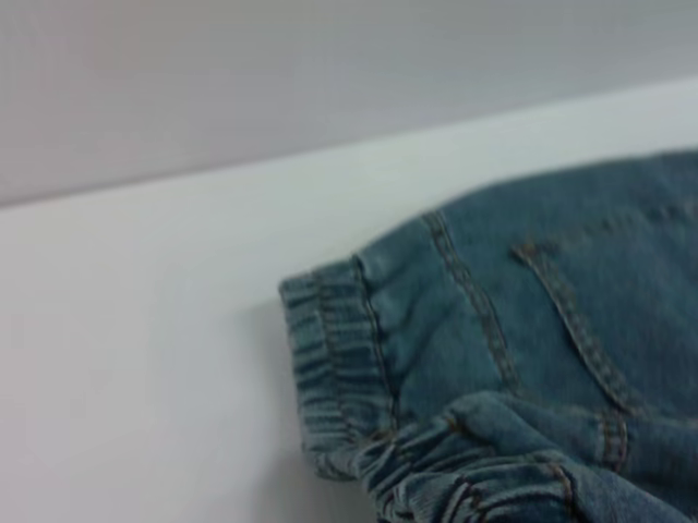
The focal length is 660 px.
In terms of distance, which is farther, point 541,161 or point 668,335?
point 541,161

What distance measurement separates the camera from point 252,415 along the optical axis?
30.6 cm

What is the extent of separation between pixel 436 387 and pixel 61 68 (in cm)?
24.6

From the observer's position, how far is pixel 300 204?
39.0 centimetres

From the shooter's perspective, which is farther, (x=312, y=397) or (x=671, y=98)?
(x=671, y=98)

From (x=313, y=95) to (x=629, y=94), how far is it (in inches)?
8.59

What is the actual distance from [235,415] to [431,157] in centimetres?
20.4

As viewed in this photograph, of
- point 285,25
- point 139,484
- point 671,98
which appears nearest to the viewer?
point 139,484

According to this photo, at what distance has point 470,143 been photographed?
0.423 meters

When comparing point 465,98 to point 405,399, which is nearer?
point 405,399

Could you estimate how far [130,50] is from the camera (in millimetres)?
344

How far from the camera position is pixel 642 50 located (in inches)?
17.07

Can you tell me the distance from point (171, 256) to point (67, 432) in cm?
10.7

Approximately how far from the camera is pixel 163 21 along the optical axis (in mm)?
336

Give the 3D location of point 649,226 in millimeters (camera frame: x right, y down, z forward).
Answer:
(166, -21, 363)

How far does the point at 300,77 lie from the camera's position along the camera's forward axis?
38.2 centimetres

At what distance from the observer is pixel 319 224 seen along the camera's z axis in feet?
1.244

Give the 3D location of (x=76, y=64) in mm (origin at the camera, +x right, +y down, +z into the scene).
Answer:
(-135, -102, 343)

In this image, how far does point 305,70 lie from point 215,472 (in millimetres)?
223

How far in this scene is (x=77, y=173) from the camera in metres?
0.394

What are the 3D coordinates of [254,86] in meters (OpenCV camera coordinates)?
(-0.050, -0.101, 0.379)

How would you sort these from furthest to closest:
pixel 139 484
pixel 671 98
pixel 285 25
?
pixel 671 98
pixel 285 25
pixel 139 484

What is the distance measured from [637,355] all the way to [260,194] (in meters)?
0.221
